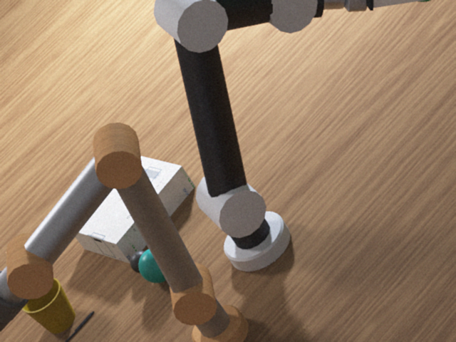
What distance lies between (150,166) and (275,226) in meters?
0.386

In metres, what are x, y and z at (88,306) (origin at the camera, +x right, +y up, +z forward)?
(-0.265, -0.258, 3.127)

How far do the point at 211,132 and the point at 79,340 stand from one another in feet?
1.697

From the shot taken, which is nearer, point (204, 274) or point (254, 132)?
point (204, 274)

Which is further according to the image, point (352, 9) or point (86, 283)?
point (86, 283)

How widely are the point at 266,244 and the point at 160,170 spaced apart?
1.213ft

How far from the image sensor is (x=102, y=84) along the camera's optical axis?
368.5cm

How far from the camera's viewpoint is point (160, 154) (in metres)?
3.378

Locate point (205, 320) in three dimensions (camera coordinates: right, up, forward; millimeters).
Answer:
(-38, -254, 2795)

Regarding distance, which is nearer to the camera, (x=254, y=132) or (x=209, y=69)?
(x=209, y=69)

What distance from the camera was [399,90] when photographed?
3145mm

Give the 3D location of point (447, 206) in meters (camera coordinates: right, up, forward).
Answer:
(0.379, -0.061, 2.845)

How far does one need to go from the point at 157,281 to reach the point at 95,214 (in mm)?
253

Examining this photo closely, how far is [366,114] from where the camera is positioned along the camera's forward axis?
10.306ft

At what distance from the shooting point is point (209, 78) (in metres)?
2.773

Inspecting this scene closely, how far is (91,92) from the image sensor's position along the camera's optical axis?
12.088ft

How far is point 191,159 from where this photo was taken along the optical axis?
10.870ft

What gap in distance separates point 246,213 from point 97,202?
36.9 cm

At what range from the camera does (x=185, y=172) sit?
10.550 feet

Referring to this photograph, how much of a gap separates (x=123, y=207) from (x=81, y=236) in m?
0.104

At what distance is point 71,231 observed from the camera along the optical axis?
2625mm
